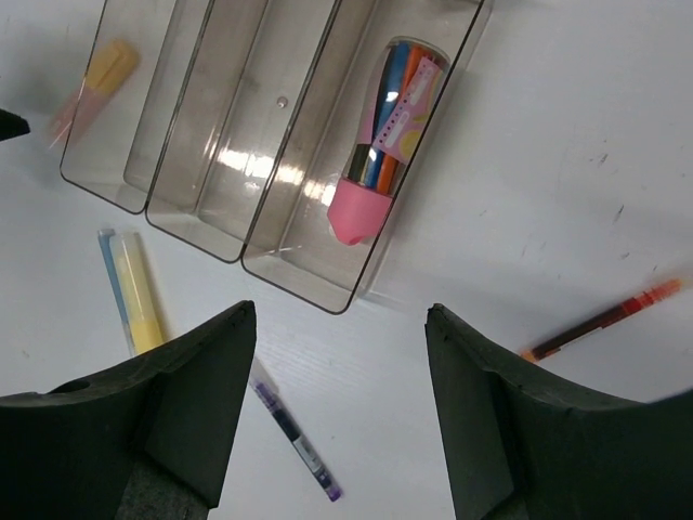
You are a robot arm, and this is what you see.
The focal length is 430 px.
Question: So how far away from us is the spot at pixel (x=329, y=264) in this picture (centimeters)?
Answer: about 32.7 centimetres

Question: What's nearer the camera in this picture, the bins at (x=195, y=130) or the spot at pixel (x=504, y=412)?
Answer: the spot at pixel (x=504, y=412)

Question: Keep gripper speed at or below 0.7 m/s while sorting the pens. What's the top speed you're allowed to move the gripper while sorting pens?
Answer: I'm allowed to move it at up to 0.7 m/s.

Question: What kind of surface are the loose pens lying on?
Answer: A white, slightly scuffed flat surface

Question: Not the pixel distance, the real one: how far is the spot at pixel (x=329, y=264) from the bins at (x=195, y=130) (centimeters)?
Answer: about 15.4 centimetres

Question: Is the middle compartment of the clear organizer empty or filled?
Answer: Empty

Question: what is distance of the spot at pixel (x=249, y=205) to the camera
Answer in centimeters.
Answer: about 33.7 centimetres

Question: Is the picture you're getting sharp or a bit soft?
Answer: It's a bit soft, with some blur on the smaller details.

